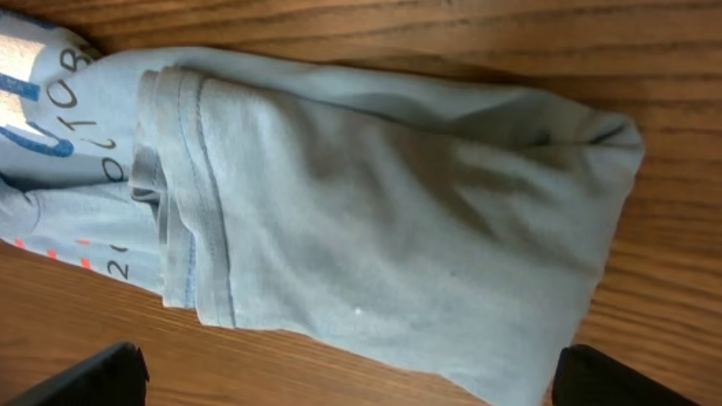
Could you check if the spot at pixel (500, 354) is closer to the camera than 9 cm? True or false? false
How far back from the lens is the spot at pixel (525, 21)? Roughly 15.2 cm.
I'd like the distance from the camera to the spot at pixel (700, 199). It's 16.2 cm away.
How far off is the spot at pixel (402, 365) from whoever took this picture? Roughly 18.8 cm.
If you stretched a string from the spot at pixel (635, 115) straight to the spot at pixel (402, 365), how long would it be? That's roughly 13.0 cm.
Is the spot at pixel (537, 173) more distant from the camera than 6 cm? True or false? true
